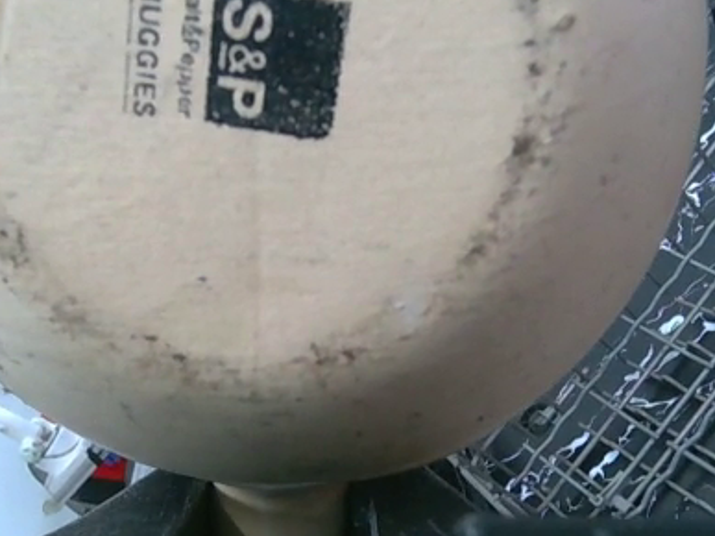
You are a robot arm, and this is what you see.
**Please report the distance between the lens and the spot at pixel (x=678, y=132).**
0.079 metres

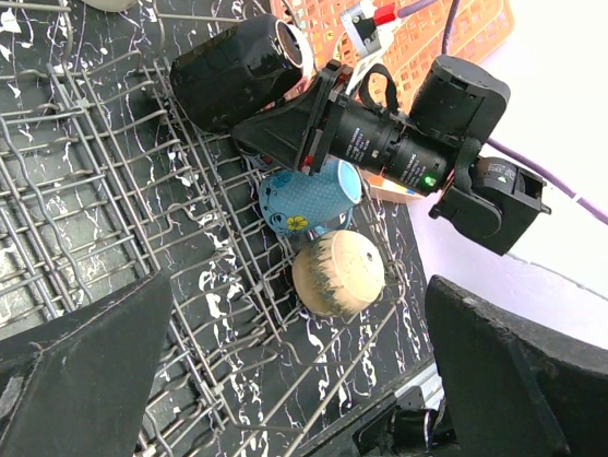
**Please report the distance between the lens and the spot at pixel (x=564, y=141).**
0.735 metres

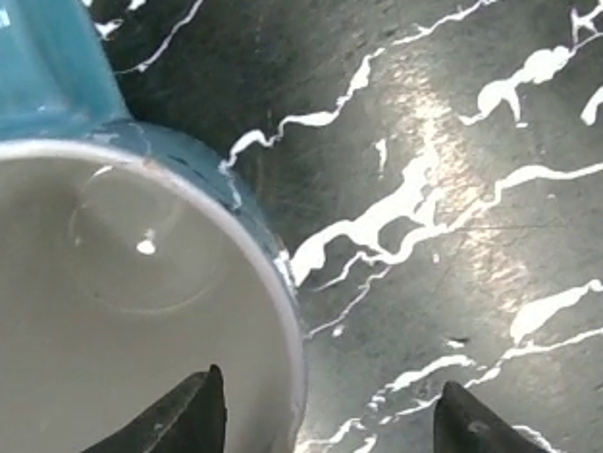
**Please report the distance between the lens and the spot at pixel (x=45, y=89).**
0.128 metres

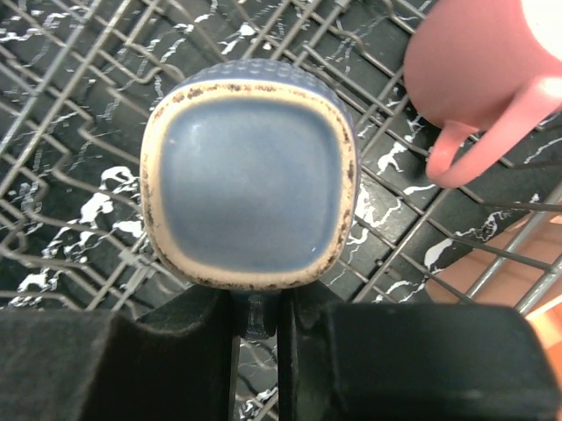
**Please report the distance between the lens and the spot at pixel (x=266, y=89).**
0.063 metres

